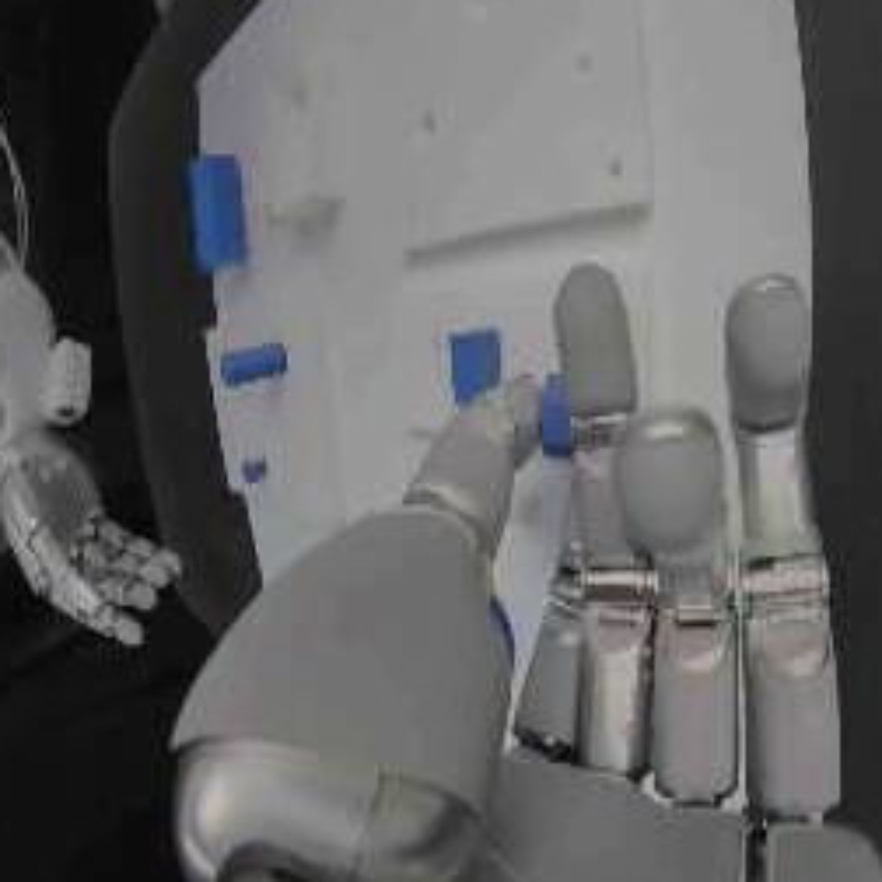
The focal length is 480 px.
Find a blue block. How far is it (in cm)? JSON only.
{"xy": [215, 183], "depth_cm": 26.1}
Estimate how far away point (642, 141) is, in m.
0.134
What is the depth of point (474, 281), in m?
0.192
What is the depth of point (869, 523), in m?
0.132
